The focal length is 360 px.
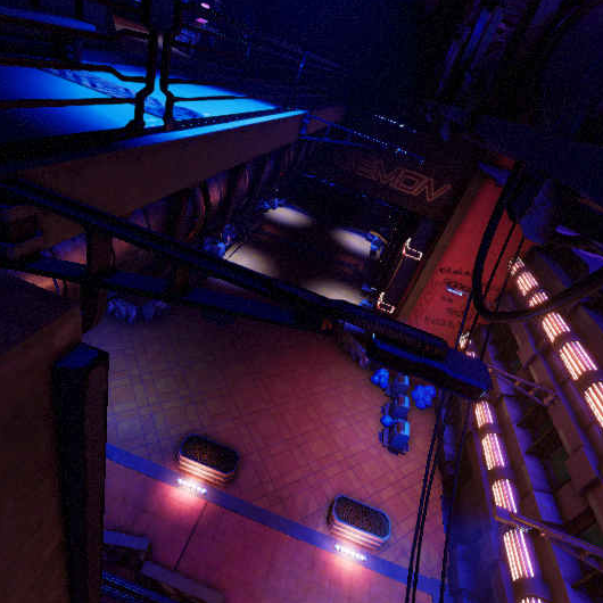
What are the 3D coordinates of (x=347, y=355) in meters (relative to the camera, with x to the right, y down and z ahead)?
(2.85, 3.23, 22.33)

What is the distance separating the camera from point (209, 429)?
16.0 metres

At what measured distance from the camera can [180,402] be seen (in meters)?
16.6

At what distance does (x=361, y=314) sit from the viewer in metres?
2.13

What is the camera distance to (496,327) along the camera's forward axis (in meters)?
18.3

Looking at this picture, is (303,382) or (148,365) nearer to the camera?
(148,365)

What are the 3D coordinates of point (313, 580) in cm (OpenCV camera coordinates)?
(43, 921, 1269)

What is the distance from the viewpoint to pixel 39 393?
2.55 feet

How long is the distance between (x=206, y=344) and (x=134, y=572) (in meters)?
10.1

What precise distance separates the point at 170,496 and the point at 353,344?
40.6 ft

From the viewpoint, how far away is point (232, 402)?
17.4m

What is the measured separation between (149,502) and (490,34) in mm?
15823

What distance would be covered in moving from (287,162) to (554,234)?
7.80m

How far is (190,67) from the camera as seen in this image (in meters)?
10.0

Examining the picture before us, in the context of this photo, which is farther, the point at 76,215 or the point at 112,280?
the point at 112,280

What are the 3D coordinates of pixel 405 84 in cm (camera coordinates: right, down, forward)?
(483, -1004, 1603)

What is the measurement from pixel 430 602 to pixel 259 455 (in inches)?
307

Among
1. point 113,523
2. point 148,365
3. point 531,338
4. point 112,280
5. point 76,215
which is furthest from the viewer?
point 148,365

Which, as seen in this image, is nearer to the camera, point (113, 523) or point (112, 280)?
point (112, 280)

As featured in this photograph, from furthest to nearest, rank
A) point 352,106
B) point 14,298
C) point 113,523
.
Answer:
point 352,106 → point 113,523 → point 14,298

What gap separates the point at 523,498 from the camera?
1137 cm

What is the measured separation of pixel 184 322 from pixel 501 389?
52.3 ft

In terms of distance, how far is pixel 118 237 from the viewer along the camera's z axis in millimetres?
2205
